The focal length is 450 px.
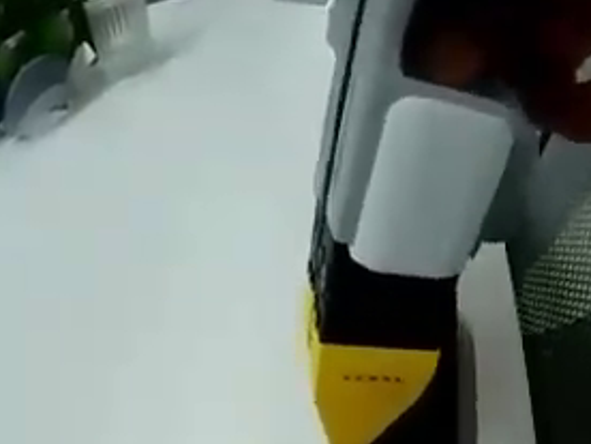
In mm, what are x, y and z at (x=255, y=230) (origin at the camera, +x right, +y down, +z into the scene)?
(-21, 4, 240)

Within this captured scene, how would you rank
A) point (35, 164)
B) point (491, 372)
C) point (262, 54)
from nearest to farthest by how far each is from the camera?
point (491, 372), point (35, 164), point (262, 54)

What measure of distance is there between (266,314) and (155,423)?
66 mm

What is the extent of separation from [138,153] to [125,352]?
0.21 metres

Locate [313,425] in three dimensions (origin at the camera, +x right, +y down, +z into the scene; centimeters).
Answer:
(0.5, 7.0, 14.5)

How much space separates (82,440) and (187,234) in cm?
12.4

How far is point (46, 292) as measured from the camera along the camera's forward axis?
238mm

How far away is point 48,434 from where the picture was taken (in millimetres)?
161

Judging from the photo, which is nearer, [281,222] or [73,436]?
[73,436]

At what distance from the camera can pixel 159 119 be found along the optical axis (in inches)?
16.08

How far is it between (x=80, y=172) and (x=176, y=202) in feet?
0.46

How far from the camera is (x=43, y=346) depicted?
0.20 m

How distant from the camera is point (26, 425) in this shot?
0.547ft

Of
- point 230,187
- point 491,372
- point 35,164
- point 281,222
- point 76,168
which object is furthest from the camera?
point 35,164

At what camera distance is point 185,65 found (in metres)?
0.55

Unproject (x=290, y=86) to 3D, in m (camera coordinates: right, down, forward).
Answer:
(-0.009, -0.127, 0.412)

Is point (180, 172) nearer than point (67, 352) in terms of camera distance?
No

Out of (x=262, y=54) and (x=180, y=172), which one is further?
(x=262, y=54)

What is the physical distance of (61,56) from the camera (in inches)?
19.72

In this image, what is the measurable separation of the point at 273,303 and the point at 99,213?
0.542ft

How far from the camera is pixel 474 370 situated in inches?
5.90

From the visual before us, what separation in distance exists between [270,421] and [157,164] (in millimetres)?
234

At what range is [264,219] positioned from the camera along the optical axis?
24.7cm
